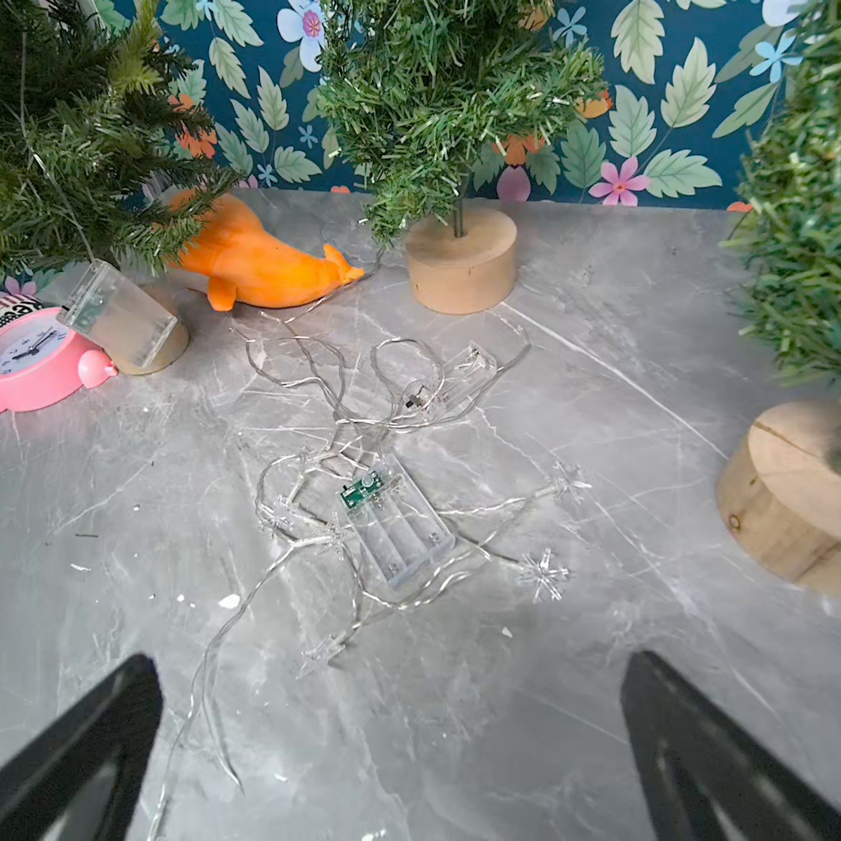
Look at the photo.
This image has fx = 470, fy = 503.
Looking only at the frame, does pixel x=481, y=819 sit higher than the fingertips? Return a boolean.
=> false
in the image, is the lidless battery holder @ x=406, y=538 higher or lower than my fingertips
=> higher
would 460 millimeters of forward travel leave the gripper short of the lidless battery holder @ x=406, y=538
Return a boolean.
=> false
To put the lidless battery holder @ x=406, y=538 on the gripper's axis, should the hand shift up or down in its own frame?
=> down
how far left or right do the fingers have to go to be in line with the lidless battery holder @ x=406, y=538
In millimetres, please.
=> right: 17
